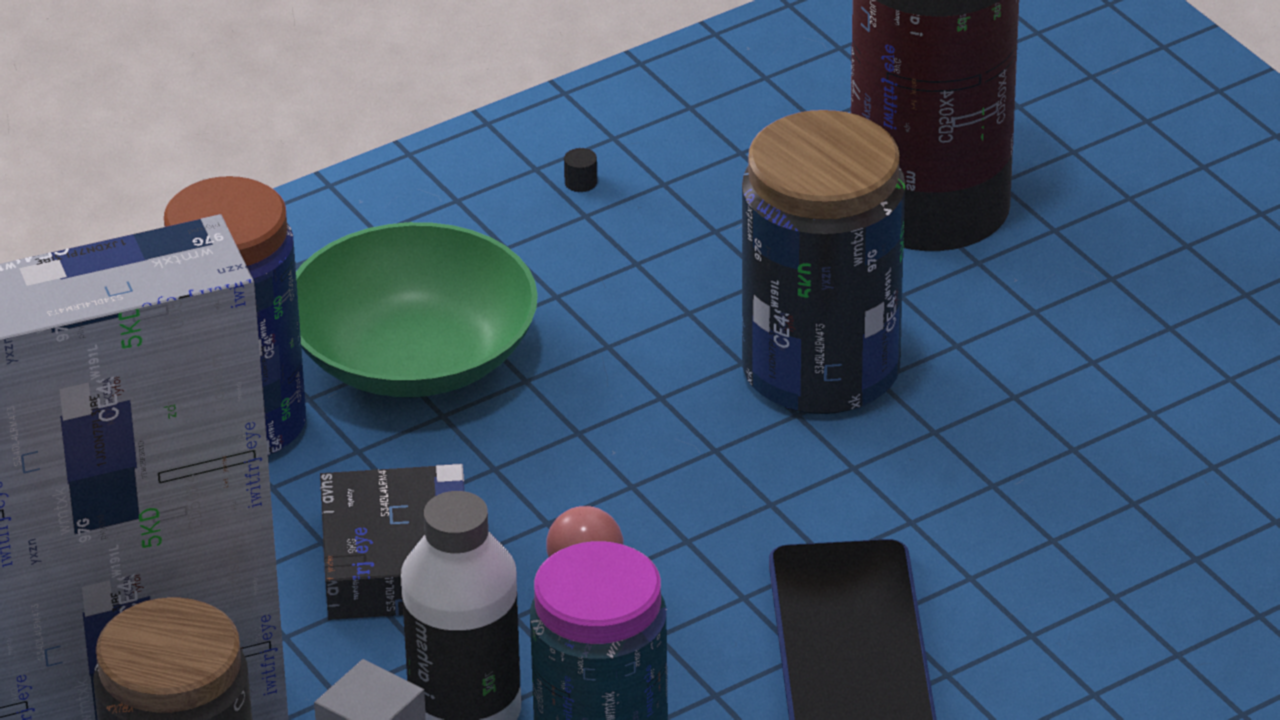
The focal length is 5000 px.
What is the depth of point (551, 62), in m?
4.261
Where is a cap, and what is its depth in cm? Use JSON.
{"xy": [580, 170], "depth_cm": 273.5}
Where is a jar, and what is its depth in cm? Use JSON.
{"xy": [822, 262], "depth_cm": 252.4}
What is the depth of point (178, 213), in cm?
250.2
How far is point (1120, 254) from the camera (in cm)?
269.5
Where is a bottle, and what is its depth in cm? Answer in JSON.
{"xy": [462, 614], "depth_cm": 235.3}
